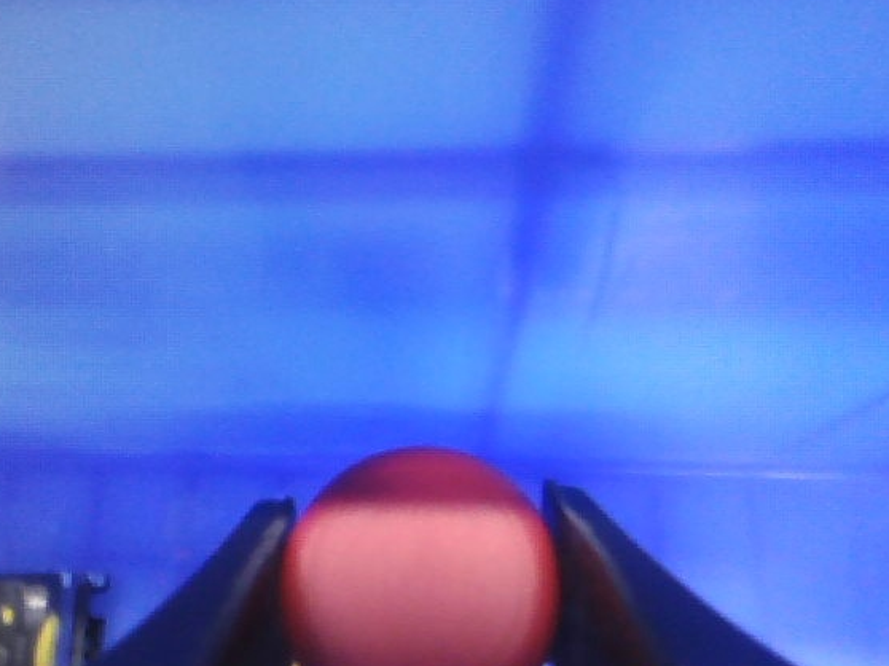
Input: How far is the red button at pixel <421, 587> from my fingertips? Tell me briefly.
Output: My estimate: 0.8 inches.
